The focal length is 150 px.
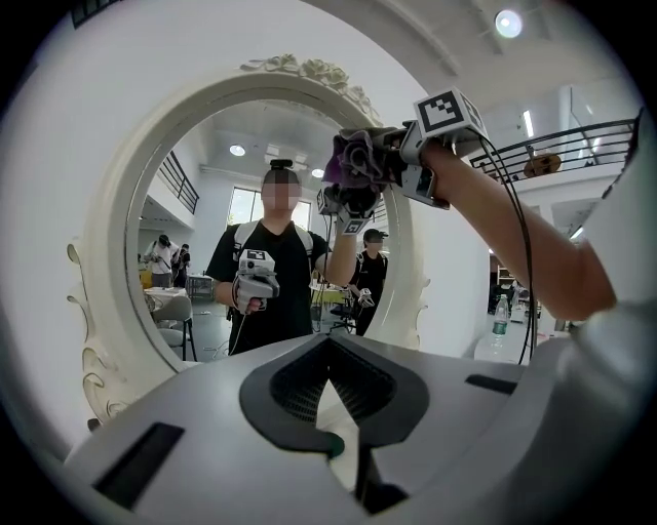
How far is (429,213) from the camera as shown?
1.081ft

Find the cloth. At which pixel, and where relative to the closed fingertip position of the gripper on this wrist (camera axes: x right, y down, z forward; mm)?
(354, 163), offset (45, -242, 161)

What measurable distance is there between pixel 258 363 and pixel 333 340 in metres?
0.050

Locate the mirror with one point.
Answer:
[196, 246]

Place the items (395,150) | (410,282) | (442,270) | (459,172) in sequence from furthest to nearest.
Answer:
(442,270), (410,282), (395,150), (459,172)

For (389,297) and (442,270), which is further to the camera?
(442,270)

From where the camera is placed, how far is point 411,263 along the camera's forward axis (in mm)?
285

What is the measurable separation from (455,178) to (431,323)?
0.326 metres

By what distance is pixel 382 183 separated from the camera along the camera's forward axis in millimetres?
297

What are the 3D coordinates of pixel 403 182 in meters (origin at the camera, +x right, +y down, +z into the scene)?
(0.120, -0.124, 0.215)

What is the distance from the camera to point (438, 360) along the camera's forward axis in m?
0.061

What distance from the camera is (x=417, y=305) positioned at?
0.954ft

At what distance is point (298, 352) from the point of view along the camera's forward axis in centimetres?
8.2

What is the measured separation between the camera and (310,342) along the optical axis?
0.094m

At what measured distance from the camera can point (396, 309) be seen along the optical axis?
0.277 meters

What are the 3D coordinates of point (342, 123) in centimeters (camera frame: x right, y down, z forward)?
(3.4, -31.2, 28.4)

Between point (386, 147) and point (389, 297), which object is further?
point (389, 297)

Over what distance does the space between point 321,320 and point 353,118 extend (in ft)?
12.006

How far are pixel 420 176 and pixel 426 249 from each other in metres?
0.180
